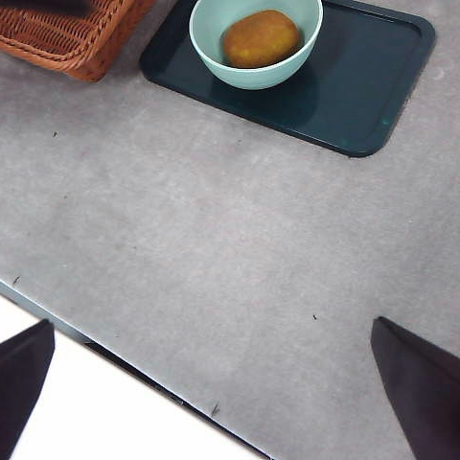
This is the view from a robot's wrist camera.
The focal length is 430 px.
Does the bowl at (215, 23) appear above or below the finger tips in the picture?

above

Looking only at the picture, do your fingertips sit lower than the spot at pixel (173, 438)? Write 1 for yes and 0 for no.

0

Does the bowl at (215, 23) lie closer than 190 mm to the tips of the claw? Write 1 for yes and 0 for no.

0

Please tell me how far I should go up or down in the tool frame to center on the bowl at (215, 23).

106 mm up

